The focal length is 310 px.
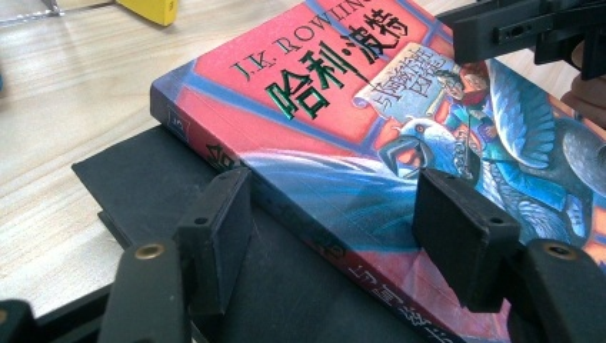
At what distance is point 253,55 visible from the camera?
0.384 ft

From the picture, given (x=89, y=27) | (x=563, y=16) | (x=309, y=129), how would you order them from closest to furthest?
(x=309, y=129)
(x=563, y=16)
(x=89, y=27)

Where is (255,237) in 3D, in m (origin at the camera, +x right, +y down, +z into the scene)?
(-0.014, 0.020, 0.092)

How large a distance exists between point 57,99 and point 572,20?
256mm

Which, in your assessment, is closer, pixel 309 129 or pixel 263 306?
pixel 263 306

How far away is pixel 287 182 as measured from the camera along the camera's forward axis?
0.091 m

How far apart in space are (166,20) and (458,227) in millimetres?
209

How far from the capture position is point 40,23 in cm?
17.6

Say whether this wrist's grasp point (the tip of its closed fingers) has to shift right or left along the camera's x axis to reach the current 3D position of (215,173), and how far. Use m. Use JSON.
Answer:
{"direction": "left", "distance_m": 0.040}

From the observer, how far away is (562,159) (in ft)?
0.477

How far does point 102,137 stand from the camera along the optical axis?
15.1cm

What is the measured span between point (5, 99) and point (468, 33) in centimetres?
23.1

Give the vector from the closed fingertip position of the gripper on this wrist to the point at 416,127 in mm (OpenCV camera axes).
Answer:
(41, -27, 25)

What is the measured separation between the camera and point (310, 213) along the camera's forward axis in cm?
8.8

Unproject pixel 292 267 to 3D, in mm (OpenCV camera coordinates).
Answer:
(-3, 28, 89)

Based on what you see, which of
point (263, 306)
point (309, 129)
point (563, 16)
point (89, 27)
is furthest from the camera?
point (89, 27)

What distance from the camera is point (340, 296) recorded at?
88mm

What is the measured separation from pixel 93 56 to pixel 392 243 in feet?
0.622

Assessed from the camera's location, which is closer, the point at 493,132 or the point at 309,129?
the point at 309,129

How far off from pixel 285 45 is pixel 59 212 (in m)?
0.117

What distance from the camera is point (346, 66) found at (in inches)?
5.57

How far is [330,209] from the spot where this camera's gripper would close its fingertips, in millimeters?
23

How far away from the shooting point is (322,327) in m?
0.082

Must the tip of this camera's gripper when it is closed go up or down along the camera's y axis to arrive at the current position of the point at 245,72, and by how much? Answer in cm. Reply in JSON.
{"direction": "up", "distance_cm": 4.2}

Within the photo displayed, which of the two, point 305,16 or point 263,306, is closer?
point 263,306

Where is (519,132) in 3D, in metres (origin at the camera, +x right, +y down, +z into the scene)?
(0.108, -0.020, 0.154)

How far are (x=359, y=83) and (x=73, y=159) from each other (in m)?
0.136
